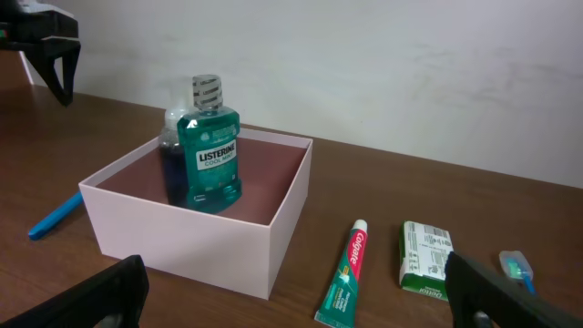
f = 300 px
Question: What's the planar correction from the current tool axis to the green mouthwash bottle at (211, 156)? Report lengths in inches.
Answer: 4 to the left and 3 down

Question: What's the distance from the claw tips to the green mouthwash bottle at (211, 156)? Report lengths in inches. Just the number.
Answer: 11

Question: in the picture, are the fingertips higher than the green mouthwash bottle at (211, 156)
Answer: no

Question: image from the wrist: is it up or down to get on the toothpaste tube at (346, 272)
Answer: down

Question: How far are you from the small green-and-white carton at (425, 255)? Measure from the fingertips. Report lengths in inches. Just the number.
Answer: 10

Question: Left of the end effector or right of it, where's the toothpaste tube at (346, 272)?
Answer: right

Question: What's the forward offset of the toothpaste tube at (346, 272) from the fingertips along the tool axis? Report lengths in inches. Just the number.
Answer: 6

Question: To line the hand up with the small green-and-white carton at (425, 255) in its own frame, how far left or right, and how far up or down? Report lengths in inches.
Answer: 6 to the right and 6 down

